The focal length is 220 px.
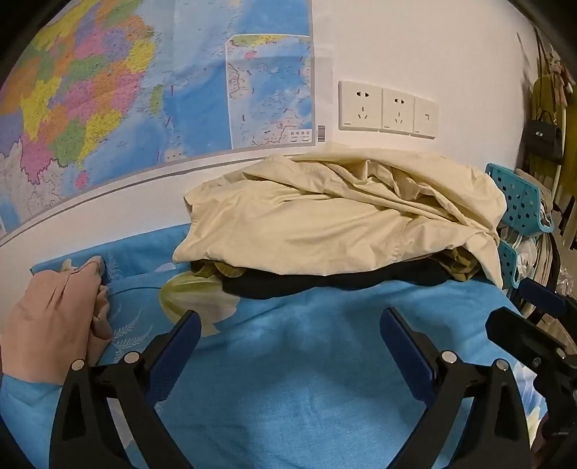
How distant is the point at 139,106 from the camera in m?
0.227

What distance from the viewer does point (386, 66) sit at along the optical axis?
25.4 centimetres

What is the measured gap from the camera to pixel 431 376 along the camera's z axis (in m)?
0.037

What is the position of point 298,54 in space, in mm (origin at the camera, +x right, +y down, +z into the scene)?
(11, -271, 230)

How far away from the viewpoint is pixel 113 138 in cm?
23.9

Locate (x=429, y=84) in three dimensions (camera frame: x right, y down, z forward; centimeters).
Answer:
(26.9, -31.1, 28.1)

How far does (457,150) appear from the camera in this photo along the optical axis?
15.31 inches

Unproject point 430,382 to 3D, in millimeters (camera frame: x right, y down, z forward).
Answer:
(32, 32, 36)

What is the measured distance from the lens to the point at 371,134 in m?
0.328

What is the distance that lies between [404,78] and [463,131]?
236mm

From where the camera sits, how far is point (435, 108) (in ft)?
1.030

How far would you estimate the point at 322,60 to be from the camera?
9.37 inches

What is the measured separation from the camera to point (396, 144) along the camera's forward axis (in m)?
0.348
